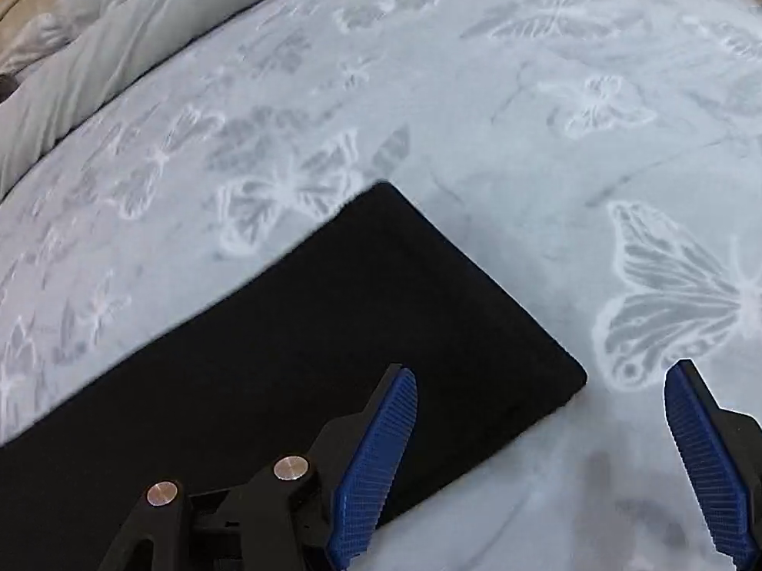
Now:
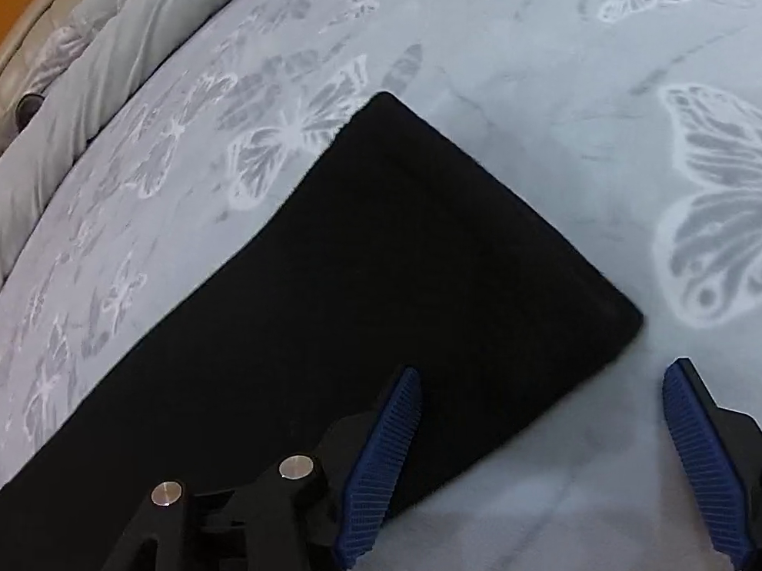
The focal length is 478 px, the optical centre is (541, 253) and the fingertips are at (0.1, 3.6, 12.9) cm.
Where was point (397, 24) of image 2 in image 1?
[386, 103]
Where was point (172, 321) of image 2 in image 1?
[163, 348]
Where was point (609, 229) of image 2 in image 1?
[560, 315]
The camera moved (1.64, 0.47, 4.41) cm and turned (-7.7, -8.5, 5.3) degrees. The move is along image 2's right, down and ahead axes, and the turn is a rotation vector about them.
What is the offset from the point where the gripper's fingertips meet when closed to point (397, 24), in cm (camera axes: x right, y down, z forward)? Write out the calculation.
Match in image 1: (386, 103)
Lens distortion: too large to triangulate
Estimated depth ≈ 26.5 cm
Right of the camera ≈ -9.0 cm
Down from the camera ≈ -14.4 cm
Offset = (right, down, depth) - fingertips = (-9.0, -14.4, 26.5) - (0.1, 3.6, 12.9) = (-9.1, -18.0, 13.6) cm
If I closed now, would that point be between the fingertips? no
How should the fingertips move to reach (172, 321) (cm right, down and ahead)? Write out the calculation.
Match in image 1: (163, 348)
Lens distortion: significant, but it mostly cancels in the depth
With the camera's turn undone = (163, 348) rotated by (7.7, 8.5, -5.3) degrees = (279, 304)
Shift in x = 279 - 172 = 107 px
Pixels from centre = 279 - 541 = -262 px
Depth = (focal length × move right - pixels from centre × move ahead) / shift = (478 × 1.64 - (-262) × 4.41) / 107 = (783.92 - (-1155.42)) / 107 = 1939.34 / 107 = 18.1 cm
Right of the camera ≈ -18.1 cm
Down from the camera ≈ 3.4 cm
Offset = (right, down, depth) - fingertips = (-18.1, 3.4, 18.1) - (0.1, 3.6, 12.9) = (-18.2, -0.2, 5.2) cm
If I closed now, would that point be between the fingertips? no
